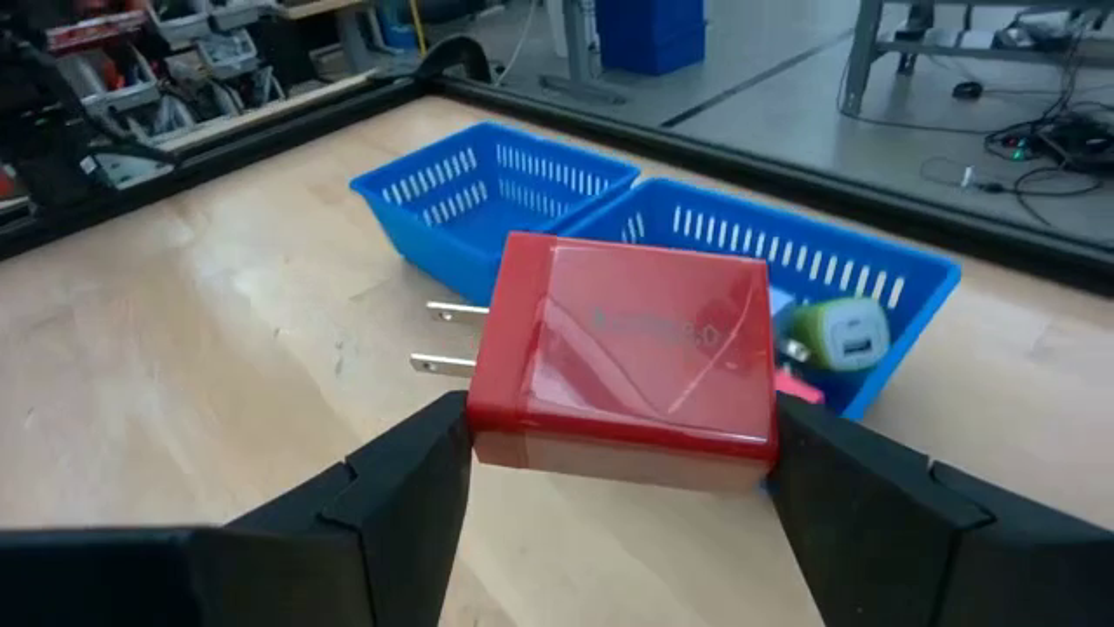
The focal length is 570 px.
nearer item, the tray vs the red plug block = The red plug block
true width of the red plug block = 53 millimeters
